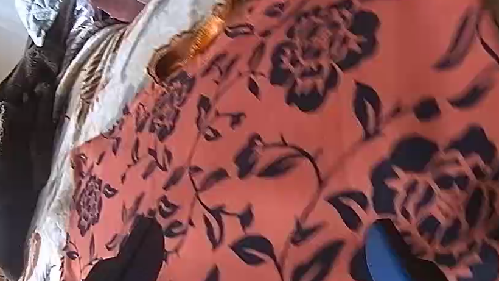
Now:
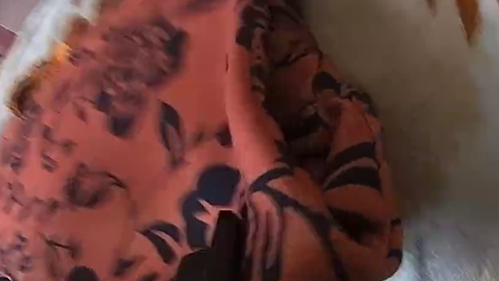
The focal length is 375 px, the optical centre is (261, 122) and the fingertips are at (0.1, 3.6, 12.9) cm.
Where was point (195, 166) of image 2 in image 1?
[390, 138]
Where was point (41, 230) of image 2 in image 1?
[197, 197]
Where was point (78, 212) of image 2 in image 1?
[248, 181]
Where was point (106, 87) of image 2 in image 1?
[285, 63]
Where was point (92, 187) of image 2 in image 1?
[269, 158]
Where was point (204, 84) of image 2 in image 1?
[401, 65]
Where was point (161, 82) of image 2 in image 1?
[353, 62]
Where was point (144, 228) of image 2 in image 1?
[330, 196]
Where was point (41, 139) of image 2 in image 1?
[196, 108]
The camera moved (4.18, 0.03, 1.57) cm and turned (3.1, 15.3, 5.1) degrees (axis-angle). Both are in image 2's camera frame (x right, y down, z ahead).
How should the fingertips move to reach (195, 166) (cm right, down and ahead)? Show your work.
Match in image 1: (390, 138)
Lens distortion: too large to triangulate
Depth by eye ≈ 13.9 cm
Right of the camera = (x - centre x) * depth / focal length = (195 - 261) * 13.9 / 375 = -2.4 cm
Down from the camera = (y - centre y) * depth / focal length = (166 - 122) * 13.9 / 375 = 1.6 cm
From the fingertips = (right, down, depth) - fingertips = (-2.4, 1.6, 13.9) - (0.1, 3.6, 12.9) = (-2.5, -2.0, 1.0) cm
Between the fingers? maybe
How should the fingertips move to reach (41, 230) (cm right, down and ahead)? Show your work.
Match in image 1: (197, 197)
Lens distortion: too large to triangulate
Depth by eye ≈ 19.8 cm
Right of the camera ≈ -13.7 cm
Down from the camera ≈ 6.7 cm
From the fingertips = (right, down, depth) - fingertips = (-13.7, 6.7, 19.8) - (0.1, 3.6, 12.9) = (-13.8, 3.1, 6.9) cm
Between the fingers? no
